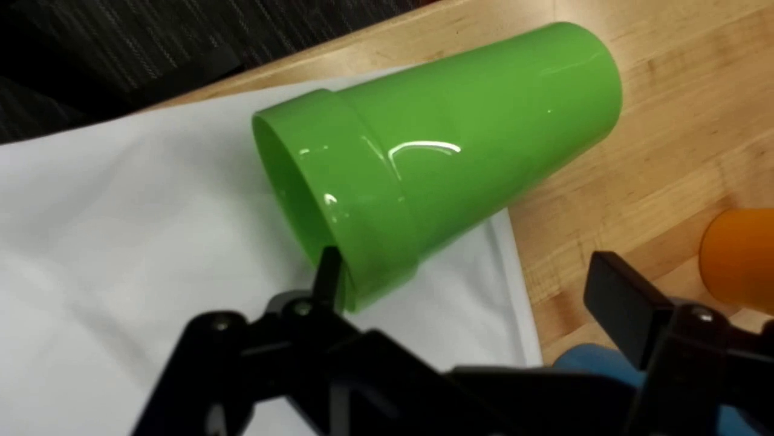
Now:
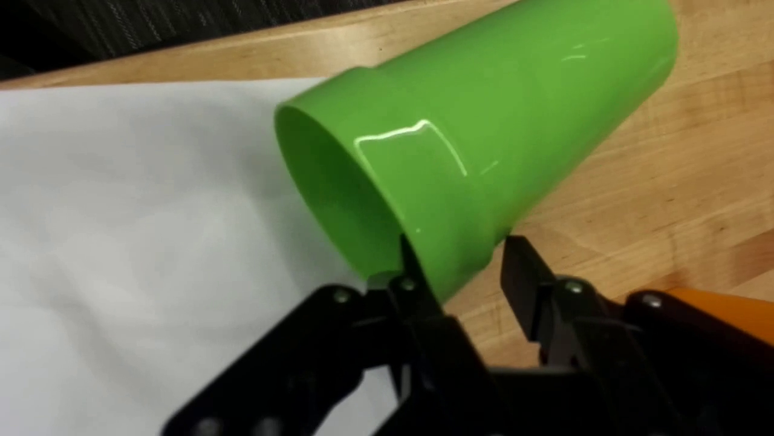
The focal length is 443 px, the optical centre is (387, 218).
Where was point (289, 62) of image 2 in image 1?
[386, 53]
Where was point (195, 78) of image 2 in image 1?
[315, 77]
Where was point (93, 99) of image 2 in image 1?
[246, 103]
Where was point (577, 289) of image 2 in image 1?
on the gripper
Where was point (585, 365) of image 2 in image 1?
on the gripper
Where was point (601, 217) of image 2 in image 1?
[657, 154]
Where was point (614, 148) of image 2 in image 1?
[660, 92]
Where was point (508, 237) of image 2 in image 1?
moved
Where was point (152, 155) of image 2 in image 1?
hidden
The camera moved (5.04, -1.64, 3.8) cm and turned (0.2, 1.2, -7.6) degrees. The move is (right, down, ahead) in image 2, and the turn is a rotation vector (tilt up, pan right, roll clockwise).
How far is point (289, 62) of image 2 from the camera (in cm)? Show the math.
Match in image 1: (386, 53)
Lens distortion: small
With the camera's turn undone = (386, 53) rotated by (-0.2, -1.2, 7.6) degrees = (398, 55)
Shift in x = 398 − 289 = 109 px
Pixels from centre = 398 − 387 = 11 px
Depth = (focal length × move right − pixels from centre × move ahead) / shift = (443 × 5.04 − 11 × 3.8) / 109 = (2232.72 − 41.8) / 109 = 2190.92 / 109 = 20.1 cm
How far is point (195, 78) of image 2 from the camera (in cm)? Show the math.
Match in image 1: (315, 77)
Lens distortion: small
With the camera's turn undone = (315, 77) rotated by (-0.2, -1.2, 7.6) degrees = (325, 69)
Shift in x = 325 − 195 = 130 px
Pixels from centre = 325 − 387 = -62 px
Depth = (focal length × move right − pixels from centre × move ahead) / shift = (443 × 5.04 − (-62) × 3.8) / 130 = (2232.72 − (-235.6)) / 130 = 2468.32 / 130 = 19.0 cm
